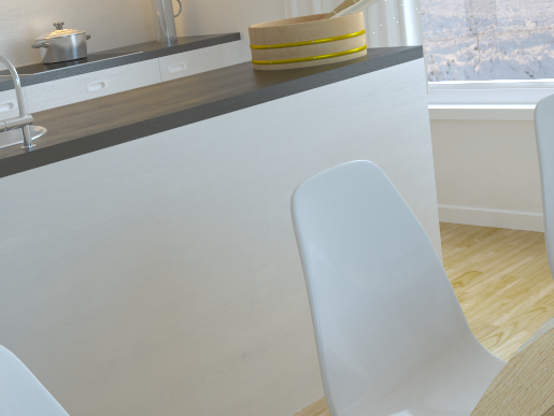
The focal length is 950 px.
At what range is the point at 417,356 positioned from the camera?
71.9 inches

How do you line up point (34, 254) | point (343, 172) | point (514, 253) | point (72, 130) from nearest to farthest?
point (343, 172) → point (34, 254) → point (72, 130) → point (514, 253)

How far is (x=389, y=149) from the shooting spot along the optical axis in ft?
10.0

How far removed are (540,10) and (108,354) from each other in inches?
103

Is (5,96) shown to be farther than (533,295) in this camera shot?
Yes

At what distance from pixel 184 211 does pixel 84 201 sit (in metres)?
0.32

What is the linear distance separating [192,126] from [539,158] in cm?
83

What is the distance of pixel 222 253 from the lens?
2.53 m

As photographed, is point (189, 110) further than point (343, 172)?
Yes

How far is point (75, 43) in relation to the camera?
4.64 meters

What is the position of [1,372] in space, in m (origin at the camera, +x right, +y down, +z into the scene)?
(-0.32, 0.19, 1.10)

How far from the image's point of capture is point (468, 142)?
171 inches

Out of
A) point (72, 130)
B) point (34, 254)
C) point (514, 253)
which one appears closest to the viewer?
point (34, 254)

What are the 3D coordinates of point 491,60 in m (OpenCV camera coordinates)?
(0.93, -0.65, 4.27)

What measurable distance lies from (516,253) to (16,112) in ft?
7.17

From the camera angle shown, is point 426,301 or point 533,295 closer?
point 426,301

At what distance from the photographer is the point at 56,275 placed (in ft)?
7.01

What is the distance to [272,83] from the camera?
2.68 m

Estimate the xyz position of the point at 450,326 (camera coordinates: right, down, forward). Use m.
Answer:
(0.33, 0.23, 1.88)

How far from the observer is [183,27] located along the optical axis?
5346mm

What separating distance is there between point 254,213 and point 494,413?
1.51 metres

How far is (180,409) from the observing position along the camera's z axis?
2461 mm

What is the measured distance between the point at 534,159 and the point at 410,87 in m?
1.24
